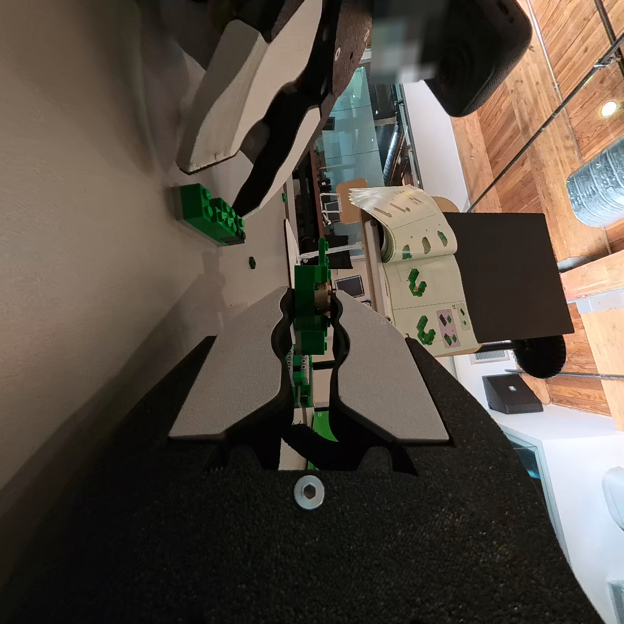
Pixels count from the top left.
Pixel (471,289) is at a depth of 54.0 centimetres.
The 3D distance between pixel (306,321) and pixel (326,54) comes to 14.4 centimetres.
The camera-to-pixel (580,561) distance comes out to 211.1 centimetres.
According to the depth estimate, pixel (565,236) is 256.3 centimetres from the camera.
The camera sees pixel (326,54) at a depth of 14.1 centimetres.
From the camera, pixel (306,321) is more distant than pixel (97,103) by 4.4 centimetres.
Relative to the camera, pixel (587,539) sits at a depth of 212.8 centimetres.
